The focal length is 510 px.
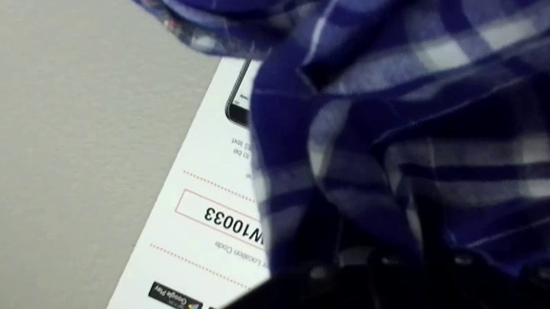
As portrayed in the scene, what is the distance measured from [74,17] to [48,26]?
0.114ft

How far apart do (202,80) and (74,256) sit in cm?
25.8

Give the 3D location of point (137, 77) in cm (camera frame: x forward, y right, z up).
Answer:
(63.4, -16.6, 9.3)

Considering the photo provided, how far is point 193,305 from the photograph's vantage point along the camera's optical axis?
0.59m

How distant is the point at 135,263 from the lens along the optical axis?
601 millimetres

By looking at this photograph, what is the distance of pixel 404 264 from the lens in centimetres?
12.4

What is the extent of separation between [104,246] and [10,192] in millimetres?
135

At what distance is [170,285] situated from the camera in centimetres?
59.2

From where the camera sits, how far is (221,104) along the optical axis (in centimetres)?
62.2

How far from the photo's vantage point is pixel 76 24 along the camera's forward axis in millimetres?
646

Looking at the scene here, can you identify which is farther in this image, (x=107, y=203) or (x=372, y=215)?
(x=107, y=203)

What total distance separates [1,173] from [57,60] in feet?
0.50

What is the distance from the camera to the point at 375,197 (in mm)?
163

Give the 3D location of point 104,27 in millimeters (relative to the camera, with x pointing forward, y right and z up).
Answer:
(642, -206, 154)

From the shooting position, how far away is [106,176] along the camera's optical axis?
24.55 inches

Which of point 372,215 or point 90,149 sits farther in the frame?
point 90,149
